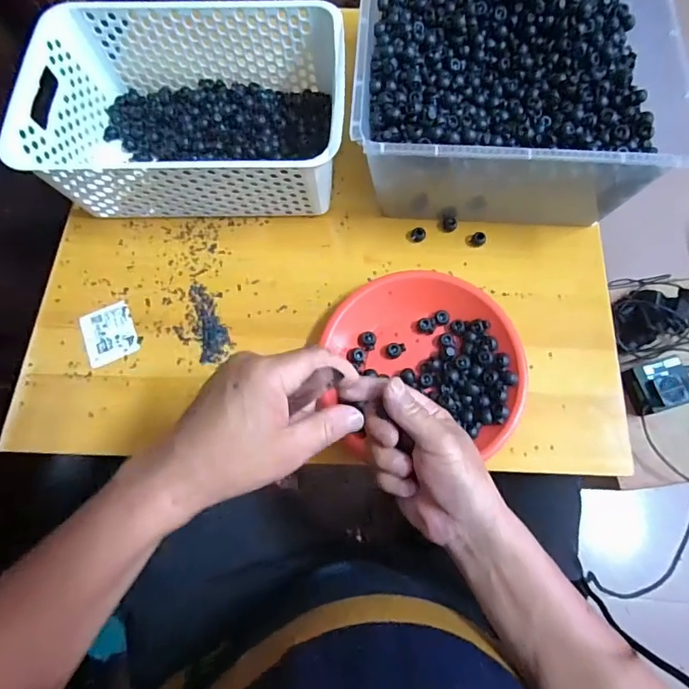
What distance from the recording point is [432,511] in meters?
0.338

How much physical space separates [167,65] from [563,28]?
44.0cm

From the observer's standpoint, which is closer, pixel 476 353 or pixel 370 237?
pixel 476 353

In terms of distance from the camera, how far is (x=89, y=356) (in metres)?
0.489

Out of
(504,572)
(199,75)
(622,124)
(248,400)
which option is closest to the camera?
(248,400)

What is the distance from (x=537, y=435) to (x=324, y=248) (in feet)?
0.959

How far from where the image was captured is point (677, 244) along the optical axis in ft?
3.423

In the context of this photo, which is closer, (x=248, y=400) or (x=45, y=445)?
(x=248, y=400)

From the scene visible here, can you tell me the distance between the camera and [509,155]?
368 millimetres

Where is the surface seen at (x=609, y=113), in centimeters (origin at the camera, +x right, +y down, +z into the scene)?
(25.9, -22.6, 42.1)

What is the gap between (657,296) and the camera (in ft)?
2.353

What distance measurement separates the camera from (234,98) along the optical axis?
528mm

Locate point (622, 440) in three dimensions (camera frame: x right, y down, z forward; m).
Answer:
(0.268, 0.092, 0.438)

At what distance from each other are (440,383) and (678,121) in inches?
12.50

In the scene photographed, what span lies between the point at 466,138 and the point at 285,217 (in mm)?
216

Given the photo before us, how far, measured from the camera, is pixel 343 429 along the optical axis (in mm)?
319

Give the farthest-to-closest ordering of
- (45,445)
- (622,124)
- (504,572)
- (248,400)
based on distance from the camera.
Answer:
(45,445), (622,124), (504,572), (248,400)

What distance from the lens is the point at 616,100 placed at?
0.427 metres

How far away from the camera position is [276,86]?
0.551 meters

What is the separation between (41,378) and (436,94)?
0.482m

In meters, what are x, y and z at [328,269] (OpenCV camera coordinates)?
(-0.016, -0.082, 0.501)

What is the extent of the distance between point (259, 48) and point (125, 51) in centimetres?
15.4

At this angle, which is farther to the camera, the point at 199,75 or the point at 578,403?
the point at 199,75
